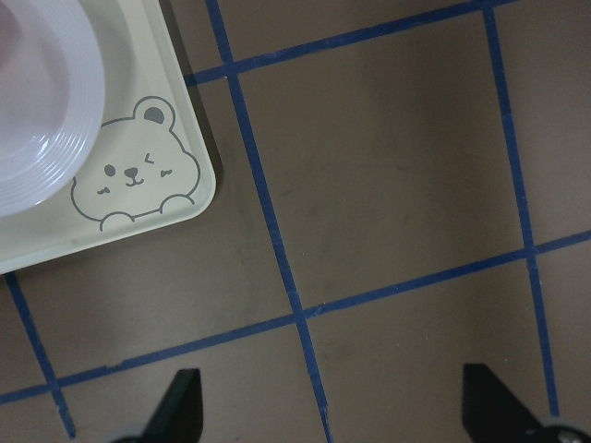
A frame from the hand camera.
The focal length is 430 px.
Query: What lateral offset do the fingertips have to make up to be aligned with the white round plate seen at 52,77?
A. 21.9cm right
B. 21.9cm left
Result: B. 21.9cm left
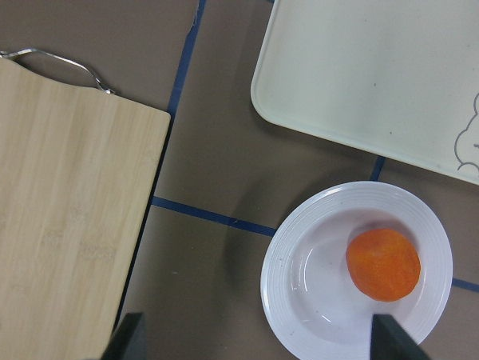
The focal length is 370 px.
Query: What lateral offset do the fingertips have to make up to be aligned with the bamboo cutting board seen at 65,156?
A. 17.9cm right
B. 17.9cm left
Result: B. 17.9cm left
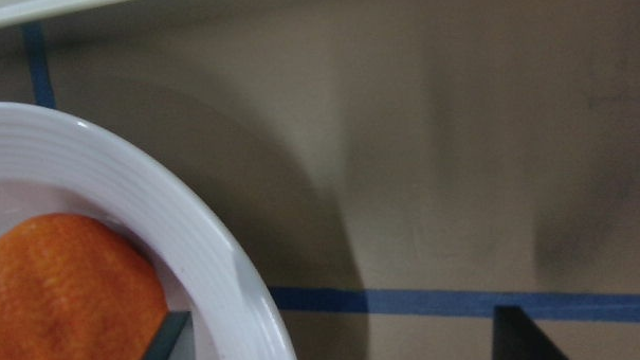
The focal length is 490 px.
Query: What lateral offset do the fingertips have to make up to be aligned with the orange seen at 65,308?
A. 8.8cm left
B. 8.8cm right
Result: A. 8.8cm left
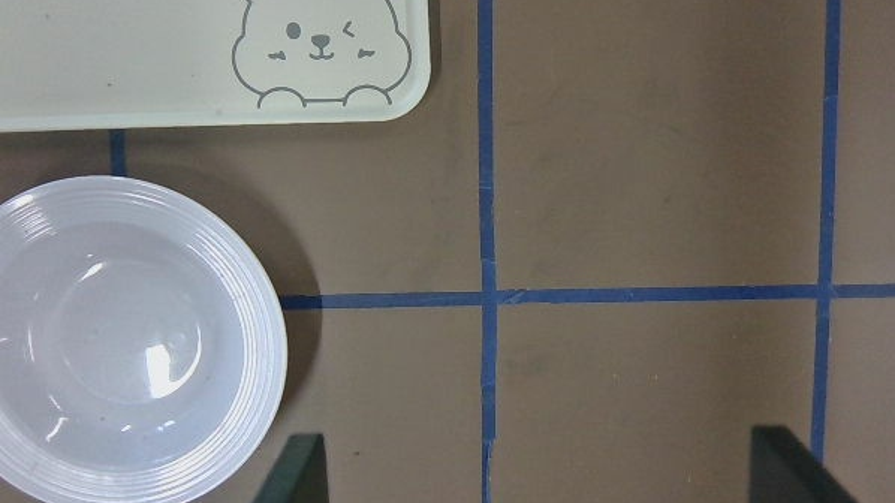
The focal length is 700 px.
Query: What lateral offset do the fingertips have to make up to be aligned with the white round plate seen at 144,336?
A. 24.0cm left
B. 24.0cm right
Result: A. 24.0cm left
